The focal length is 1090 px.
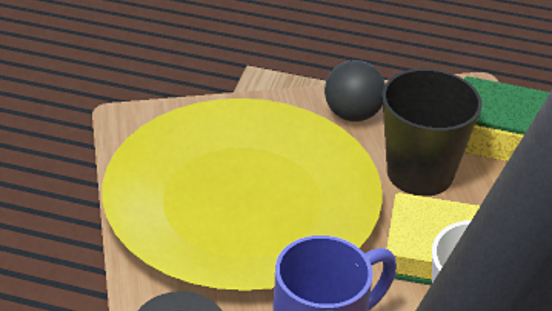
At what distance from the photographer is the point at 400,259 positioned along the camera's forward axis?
85.3 centimetres

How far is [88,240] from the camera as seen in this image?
6.848 ft

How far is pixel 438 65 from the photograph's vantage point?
100.69 inches

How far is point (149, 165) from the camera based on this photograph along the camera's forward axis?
942mm

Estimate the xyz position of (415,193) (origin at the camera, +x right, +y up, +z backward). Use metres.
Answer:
(0.120, -0.032, -0.941)

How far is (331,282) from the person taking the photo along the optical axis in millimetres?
808

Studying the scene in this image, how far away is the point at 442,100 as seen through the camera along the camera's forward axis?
0.95 meters

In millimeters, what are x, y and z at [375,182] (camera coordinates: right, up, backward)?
(84, -23, -923)

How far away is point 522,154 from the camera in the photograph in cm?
34.2

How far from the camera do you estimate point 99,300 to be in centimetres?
197.7

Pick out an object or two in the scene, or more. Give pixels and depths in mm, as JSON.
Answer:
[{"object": "ball", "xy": [354, 91], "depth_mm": 976}]
